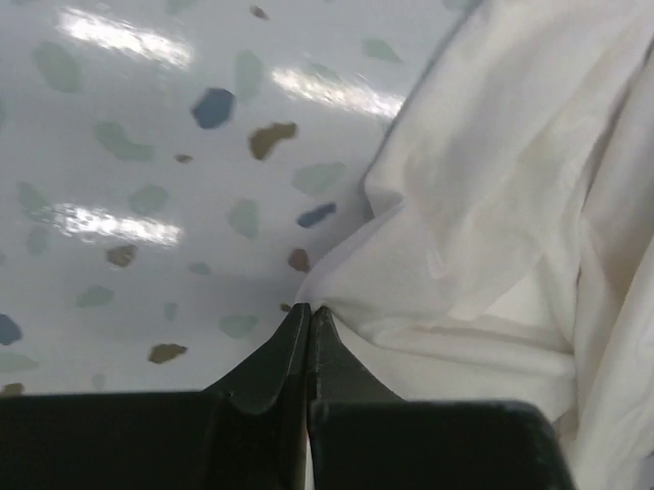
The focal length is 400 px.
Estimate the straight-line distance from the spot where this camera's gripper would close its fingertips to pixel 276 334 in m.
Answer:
0.038

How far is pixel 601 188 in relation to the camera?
175mm

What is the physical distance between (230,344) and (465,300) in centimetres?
10.4

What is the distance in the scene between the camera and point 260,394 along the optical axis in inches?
2.82

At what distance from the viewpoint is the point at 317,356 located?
0.094 metres

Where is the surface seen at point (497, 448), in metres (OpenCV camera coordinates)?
(0.013, 0.016, 0.031)

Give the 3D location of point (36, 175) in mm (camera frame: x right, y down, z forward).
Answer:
(-101, -25, 134)

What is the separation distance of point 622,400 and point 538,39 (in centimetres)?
17.0

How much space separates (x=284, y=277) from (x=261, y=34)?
0.294ft

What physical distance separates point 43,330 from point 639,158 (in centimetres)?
25.2

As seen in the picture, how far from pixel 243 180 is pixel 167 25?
2.18 inches

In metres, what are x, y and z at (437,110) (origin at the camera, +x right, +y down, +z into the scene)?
(0.040, -0.053, 0.154)

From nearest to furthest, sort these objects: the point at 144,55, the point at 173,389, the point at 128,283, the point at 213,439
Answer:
the point at 213,439 → the point at 144,55 → the point at 128,283 → the point at 173,389

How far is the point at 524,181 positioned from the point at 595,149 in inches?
1.44

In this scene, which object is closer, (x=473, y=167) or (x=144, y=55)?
(x=144, y=55)

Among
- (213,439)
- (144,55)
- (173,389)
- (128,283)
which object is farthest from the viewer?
(173,389)

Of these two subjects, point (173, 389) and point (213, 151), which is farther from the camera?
point (173, 389)

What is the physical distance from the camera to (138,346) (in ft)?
0.525

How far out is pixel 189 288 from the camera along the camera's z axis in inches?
6.18

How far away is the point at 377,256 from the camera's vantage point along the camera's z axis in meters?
0.158

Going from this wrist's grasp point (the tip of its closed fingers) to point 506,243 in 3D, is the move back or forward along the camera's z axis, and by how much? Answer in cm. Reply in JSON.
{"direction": "forward", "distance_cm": 2.5}

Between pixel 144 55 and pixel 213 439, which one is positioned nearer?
pixel 213 439

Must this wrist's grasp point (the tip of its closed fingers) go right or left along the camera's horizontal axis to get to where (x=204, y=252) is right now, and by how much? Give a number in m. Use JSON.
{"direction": "left", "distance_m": 0.042}

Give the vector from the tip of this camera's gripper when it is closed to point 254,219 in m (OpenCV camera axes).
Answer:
(-0.022, -0.035, 0.006)

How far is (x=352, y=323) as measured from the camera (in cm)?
16.4

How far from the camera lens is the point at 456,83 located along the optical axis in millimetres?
152

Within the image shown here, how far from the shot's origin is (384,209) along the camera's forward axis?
0.159 metres
